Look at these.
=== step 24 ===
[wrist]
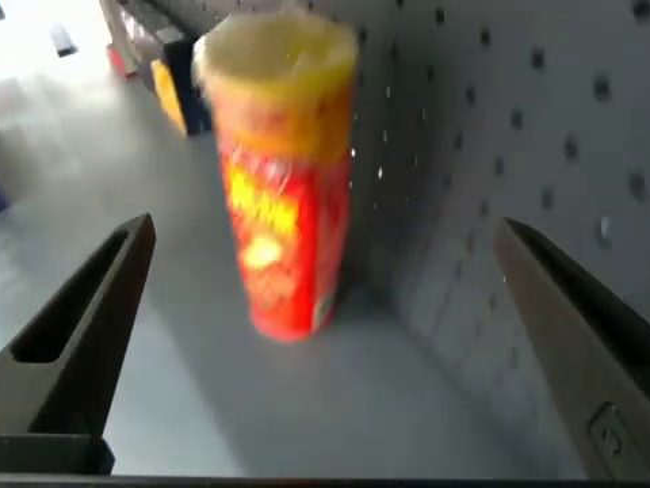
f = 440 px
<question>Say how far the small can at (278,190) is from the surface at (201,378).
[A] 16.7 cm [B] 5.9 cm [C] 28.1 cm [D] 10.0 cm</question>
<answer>[A]</answer>
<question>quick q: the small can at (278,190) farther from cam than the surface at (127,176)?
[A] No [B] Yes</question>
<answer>[A]</answer>
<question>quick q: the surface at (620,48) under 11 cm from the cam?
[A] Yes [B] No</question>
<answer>[B]</answer>
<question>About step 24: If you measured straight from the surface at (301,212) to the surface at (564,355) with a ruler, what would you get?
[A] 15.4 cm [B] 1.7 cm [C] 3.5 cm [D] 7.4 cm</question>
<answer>[A]</answer>
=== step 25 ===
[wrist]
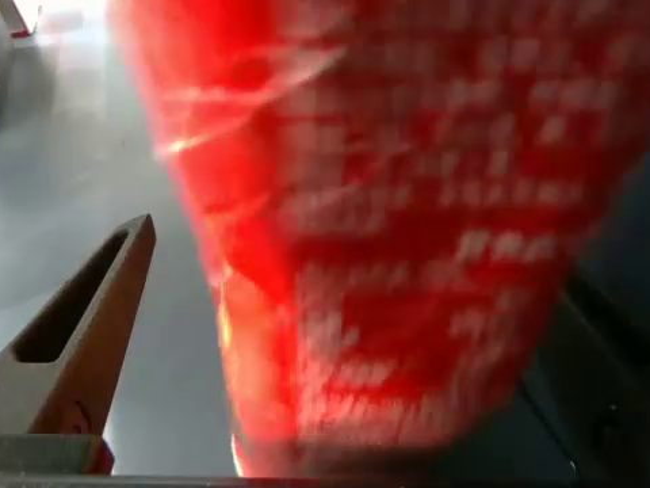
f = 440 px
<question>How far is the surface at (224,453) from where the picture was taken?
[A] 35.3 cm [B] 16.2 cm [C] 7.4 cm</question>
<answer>[B]</answer>
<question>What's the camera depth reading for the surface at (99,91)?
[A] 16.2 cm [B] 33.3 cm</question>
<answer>[B]</answer>
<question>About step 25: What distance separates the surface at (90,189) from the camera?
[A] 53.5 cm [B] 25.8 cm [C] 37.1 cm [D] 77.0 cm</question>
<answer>[B]</answer>
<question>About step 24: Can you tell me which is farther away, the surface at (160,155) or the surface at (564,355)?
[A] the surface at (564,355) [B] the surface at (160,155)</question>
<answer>[B]</answer>
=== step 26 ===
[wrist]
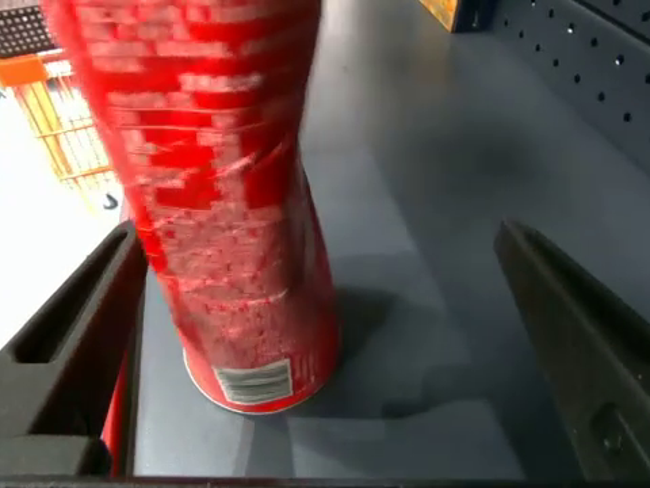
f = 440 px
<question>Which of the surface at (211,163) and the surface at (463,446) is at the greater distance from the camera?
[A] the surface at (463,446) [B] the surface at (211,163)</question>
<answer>[A]</answer>
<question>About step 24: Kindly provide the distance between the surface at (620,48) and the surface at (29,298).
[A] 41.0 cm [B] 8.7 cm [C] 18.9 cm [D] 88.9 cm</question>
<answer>[A]</answer>
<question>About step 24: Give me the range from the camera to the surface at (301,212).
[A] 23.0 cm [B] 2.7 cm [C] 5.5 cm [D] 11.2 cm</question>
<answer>[A]</answer>
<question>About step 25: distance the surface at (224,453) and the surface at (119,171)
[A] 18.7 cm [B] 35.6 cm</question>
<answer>[A]</answer>
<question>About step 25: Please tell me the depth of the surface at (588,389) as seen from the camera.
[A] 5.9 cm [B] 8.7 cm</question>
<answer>[B]</answer>
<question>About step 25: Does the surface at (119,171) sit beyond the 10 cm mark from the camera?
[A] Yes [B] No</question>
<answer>[A]</answer>
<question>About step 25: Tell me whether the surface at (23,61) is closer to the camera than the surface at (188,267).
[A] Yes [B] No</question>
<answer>[B]</answer>
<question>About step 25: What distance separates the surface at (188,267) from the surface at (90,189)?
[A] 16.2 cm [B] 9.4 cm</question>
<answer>[B]</answer>
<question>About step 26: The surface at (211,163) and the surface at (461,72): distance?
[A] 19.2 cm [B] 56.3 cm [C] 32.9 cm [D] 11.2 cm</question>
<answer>[C]</answer>
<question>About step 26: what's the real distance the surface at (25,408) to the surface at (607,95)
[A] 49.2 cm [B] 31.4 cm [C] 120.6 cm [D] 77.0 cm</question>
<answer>[B]</answer>
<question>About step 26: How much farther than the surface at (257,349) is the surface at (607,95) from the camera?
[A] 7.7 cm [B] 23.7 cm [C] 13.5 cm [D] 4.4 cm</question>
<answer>[C]</answer>
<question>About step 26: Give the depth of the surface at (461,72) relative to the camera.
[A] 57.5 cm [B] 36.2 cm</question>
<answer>[B]</answer>
